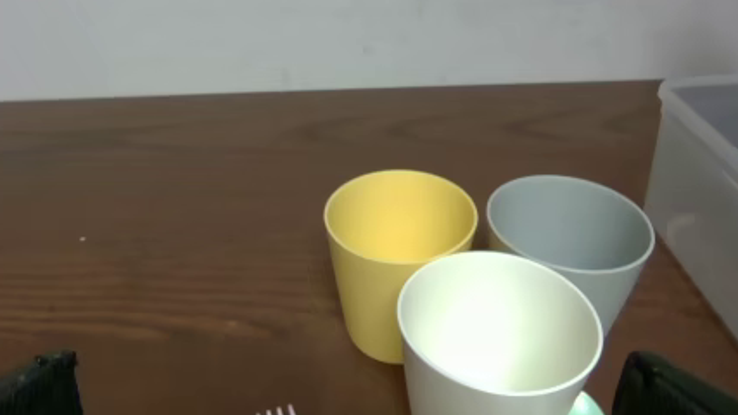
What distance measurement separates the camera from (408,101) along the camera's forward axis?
1.893 feet

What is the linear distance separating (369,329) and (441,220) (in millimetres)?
69

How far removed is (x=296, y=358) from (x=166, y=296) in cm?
9.9

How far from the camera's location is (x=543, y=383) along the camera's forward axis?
0.248m

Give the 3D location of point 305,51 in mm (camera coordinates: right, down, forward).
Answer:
(-67, -162, 572)

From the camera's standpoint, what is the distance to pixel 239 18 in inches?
21.58

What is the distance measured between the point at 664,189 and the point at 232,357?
28.9cm

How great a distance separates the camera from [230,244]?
0.390 meters

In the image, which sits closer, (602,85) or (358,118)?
(358,118)

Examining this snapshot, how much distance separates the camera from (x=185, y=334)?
323mm

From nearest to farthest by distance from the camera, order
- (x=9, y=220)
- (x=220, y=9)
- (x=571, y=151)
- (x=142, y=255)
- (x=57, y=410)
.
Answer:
(x=57, y=410) < (x=142, y=255) < (x=9, y=220) < (x=571, y=151) < (x=220, y=9)

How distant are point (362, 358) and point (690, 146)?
22.0cm

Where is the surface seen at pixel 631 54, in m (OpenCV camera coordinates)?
(0.271, -0.159, 0.587)

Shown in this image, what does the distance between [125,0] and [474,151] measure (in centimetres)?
36.9

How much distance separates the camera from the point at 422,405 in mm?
227

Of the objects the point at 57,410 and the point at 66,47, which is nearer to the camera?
the point at 57,410

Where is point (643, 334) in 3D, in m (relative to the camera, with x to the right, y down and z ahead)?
(0.152, 0.070, 0.323)

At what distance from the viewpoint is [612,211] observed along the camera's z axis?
0.292 metres

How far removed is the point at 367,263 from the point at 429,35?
14.90 inches

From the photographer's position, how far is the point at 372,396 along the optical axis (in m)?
0.290

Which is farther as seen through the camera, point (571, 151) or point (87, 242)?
point (571, 151)

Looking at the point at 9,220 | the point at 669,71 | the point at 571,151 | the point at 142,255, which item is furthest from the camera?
the point at 669,71

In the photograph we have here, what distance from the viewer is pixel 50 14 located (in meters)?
0.538
